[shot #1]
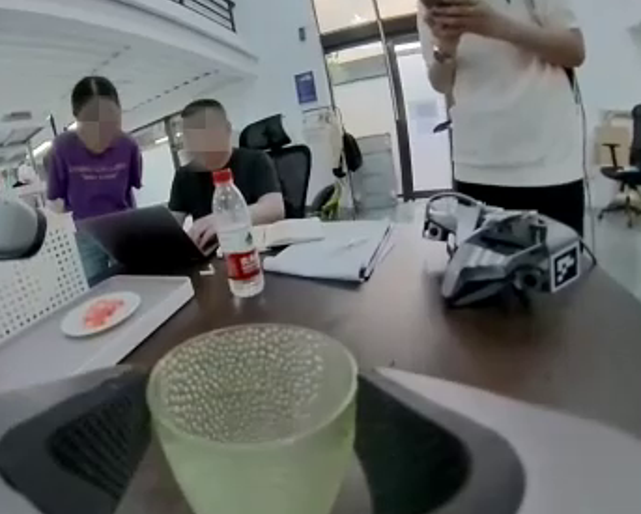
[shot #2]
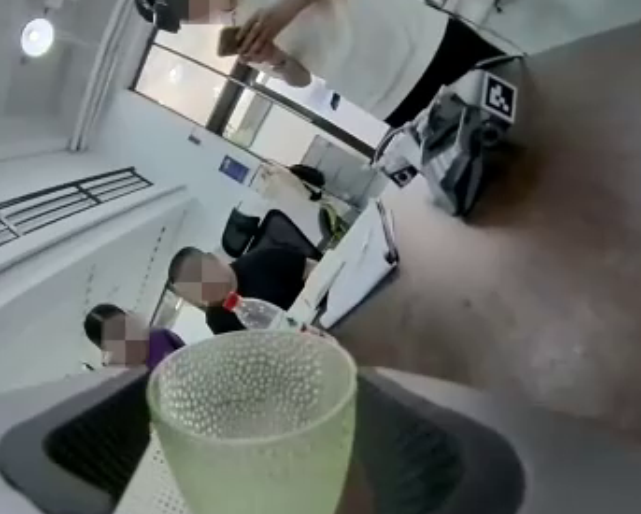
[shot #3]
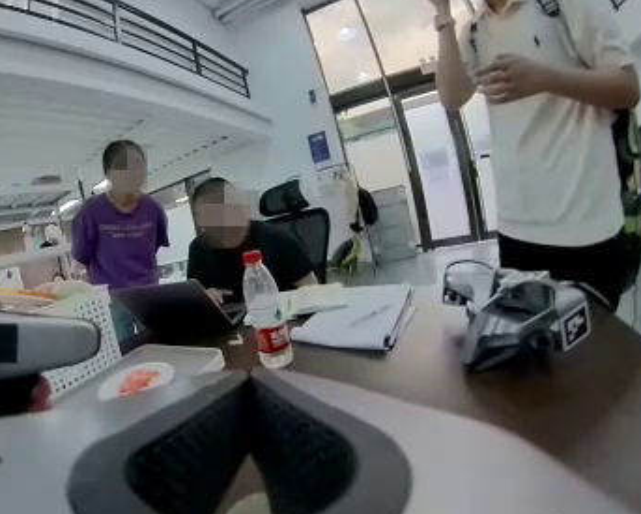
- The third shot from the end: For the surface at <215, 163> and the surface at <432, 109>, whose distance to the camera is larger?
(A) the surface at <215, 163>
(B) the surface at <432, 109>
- (B) the surface at <432, 109>
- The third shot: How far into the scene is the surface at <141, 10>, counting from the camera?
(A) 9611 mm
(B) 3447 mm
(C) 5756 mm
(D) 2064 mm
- (D) 2064 mm
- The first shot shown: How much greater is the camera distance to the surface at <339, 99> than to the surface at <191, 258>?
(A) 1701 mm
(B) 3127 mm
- (B) 3127 mm
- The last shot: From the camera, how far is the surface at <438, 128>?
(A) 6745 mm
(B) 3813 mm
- (B) 3813 mm
